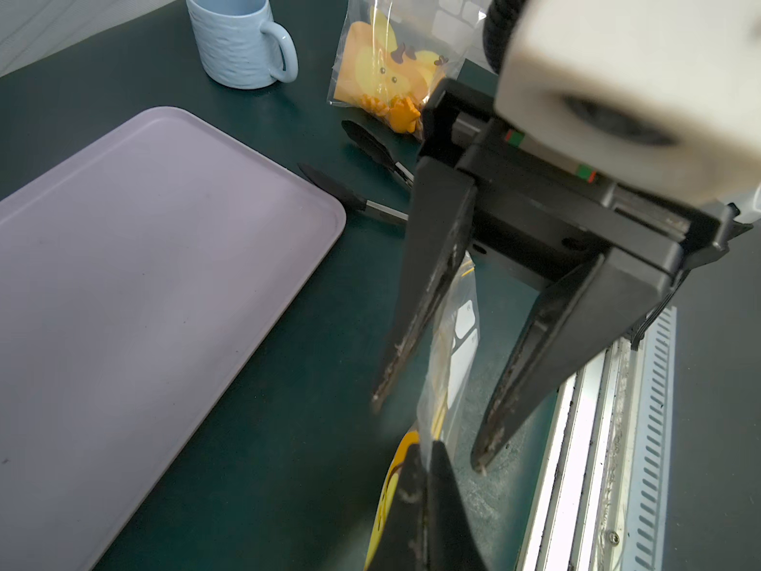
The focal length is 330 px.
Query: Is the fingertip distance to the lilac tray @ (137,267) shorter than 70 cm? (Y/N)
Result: Y
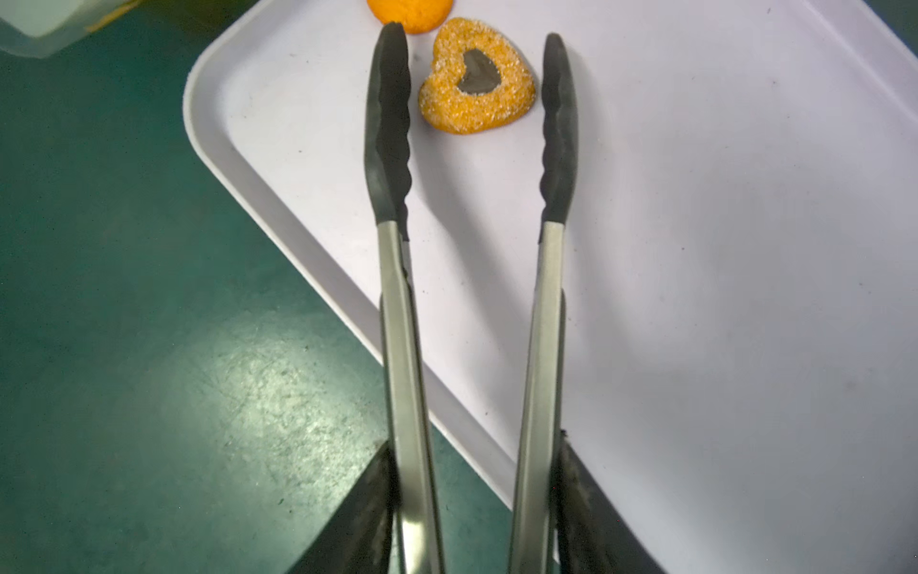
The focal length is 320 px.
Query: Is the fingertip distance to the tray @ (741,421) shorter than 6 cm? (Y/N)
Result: N
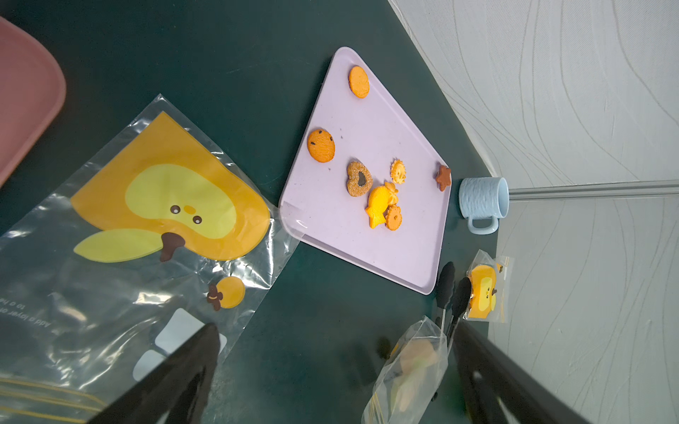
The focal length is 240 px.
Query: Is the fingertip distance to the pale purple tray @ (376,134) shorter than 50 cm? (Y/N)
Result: Y
